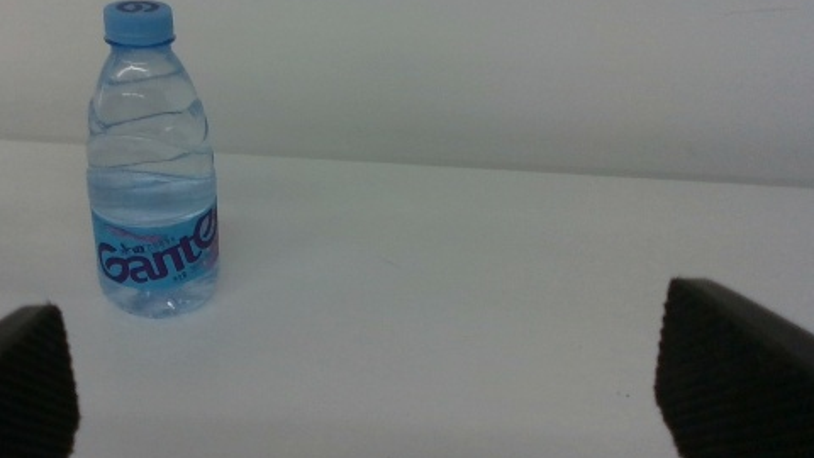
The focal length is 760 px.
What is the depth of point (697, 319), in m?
0.105
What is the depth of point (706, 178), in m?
0.659
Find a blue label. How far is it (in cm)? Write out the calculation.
Location: (153, 256)
Edges: (97, 251), (217, 246)
Size in the image = √((217 - 97)² + (251 - 246)²) = 120 px
Physical size ≈ 6.4 cm
Distance from the camera = focal length × physical size / size in the image = 760 × 6.4 / 120 = 40.5 cm
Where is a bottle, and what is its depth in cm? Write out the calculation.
Location: (148, 146)
Edges: (134, 0), (163, 315)
Size in the image = √((163 - 134)² + (315 - 0)²) = 316 px
Physical size ≈ 17.0 cm
Distance from the camera = focal length × physical size / size in the image = 760 × 17.0 / 316 = 40.9 cm
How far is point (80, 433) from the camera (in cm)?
34.7
